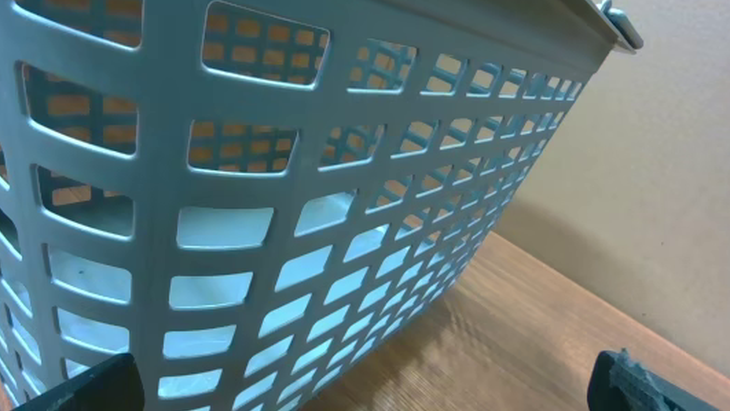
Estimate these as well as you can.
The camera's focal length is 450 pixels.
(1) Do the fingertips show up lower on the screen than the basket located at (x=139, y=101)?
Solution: Yes.
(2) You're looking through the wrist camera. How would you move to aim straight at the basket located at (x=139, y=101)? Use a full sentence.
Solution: The alignment correction needed for the basket located at (x=139, y=101) in the gripper's own frame is 4.2 cm to the left and 5.6 cm up.
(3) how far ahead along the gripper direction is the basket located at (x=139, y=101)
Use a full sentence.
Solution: Along the tool axis, the basket located at (x=139, y=101) sits beyond the tool tip by 1.4 cm.
